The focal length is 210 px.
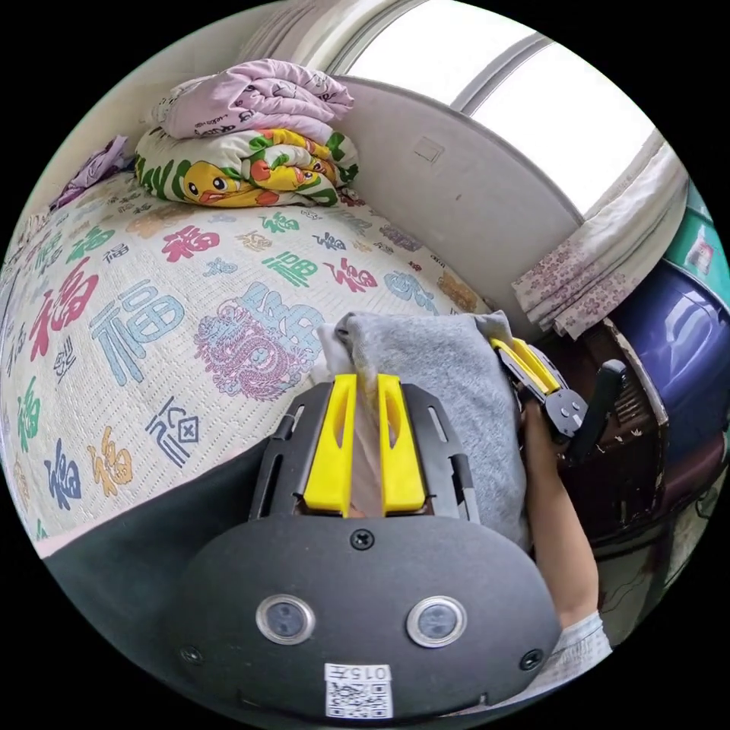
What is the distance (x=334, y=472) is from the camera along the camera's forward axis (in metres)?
0.069

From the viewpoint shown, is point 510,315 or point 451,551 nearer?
point 451,551

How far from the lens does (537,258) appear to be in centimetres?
58.4

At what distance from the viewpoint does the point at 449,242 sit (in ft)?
2.376

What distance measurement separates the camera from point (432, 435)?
0.082 metres

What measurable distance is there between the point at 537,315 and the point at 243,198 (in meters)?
0.944

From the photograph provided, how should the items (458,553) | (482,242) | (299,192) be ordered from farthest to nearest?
(482,242) > (299,192) > (458,553)

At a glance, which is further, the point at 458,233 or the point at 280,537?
the point at 458,233

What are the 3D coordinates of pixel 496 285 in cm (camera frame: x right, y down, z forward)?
(52.2, -34.9, 74.0)

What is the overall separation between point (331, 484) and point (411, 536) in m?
0.031

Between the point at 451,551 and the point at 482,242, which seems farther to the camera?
the point at 482,242

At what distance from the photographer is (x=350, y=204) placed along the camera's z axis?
2.246 feet

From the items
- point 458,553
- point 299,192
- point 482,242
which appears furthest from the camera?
point 482,242

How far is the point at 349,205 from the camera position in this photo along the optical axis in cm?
67.2

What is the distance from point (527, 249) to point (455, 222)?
29.4 centimetres

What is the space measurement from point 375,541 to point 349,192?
1.017 metres

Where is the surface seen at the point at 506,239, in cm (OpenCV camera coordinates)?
(51.8, -49.6, 61.1)

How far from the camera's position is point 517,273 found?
66.2 centimetres

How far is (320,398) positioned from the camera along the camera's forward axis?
0.100m

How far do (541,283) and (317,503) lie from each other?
83.5 centimetres

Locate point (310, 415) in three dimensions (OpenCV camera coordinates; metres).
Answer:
(-0.025, 0.020, 0.091)

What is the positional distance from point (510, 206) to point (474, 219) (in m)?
0.153

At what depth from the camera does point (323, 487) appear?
0.209 feet
